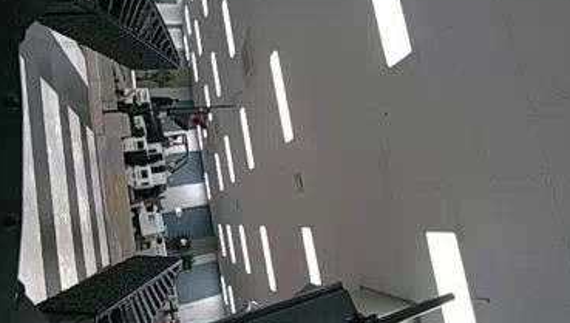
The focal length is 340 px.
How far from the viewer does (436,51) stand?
194.2cm

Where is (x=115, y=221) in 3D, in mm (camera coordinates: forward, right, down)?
(6336, -3120, 1111)

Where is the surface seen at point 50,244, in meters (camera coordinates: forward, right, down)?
(3.253, -2.199, 0.784)

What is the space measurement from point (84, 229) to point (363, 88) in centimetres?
394.9

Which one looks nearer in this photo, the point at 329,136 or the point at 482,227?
the point at 482,227

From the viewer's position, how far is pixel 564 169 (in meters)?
1.341

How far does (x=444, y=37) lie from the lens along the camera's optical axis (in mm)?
1868

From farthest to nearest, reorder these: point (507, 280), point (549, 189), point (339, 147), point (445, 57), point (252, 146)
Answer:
point (252, 146), point (339, 147), point (445, 57), point (507, 280), point (549, 189)

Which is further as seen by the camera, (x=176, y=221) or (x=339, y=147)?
(x=176, y=221)

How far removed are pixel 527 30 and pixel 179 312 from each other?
1388.7 cm

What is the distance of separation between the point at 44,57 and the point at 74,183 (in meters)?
1.506

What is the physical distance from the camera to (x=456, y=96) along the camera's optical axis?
6.043 feet

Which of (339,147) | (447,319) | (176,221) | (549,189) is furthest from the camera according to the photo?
(176,221)

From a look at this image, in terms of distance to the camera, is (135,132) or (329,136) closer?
(329,136)

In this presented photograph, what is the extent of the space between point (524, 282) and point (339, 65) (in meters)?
2.218

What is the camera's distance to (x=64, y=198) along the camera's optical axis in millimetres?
3849

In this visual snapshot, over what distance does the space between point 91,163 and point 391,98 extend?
16.121 ft

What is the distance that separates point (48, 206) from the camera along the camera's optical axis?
3.363 m

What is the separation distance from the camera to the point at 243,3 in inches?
233.83

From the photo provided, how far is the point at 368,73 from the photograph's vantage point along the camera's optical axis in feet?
8.678

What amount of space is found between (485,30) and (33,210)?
3628mm

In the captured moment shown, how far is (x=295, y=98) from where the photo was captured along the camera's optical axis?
419.6 centimetres

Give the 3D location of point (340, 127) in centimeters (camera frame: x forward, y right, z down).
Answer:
(319.1, 53.6, -32.6)
